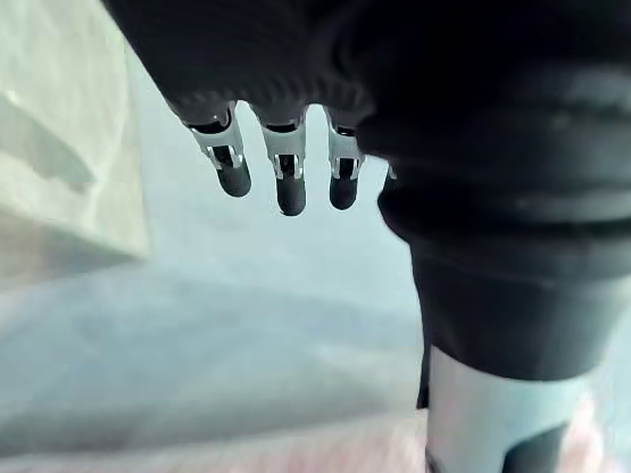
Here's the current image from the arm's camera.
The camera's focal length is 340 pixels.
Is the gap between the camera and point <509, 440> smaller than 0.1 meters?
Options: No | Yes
Yes

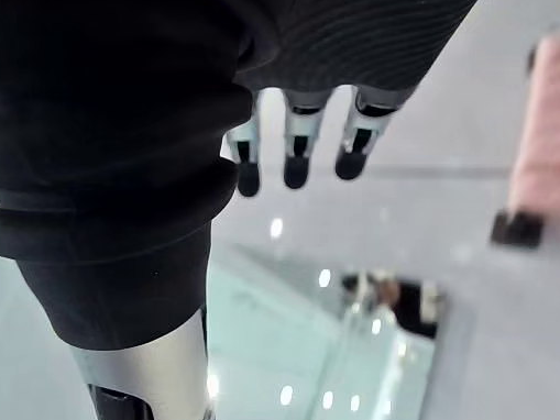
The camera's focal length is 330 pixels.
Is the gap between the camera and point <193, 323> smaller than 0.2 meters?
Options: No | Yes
Yes

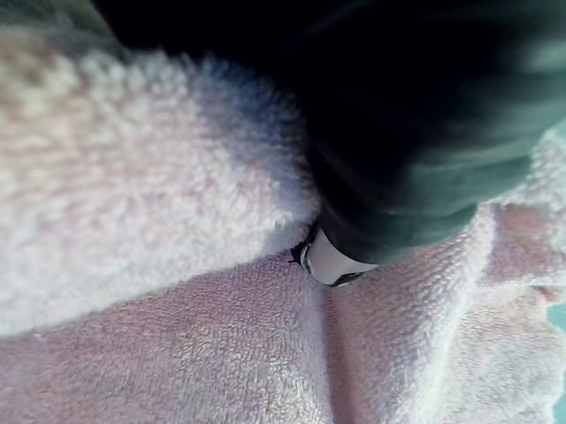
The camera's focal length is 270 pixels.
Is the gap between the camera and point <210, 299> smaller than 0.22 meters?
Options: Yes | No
Yes

